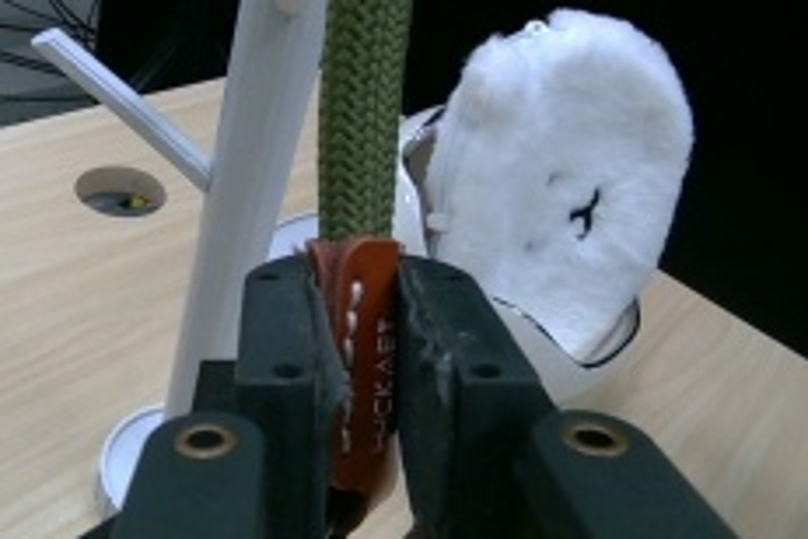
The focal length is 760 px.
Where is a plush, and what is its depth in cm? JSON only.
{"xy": [564, 141], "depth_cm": 27.8}
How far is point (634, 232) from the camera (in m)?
0.30
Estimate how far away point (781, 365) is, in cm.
42.7
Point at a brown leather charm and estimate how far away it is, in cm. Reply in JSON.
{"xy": [351, 260], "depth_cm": 9.9}
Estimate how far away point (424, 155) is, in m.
0.28
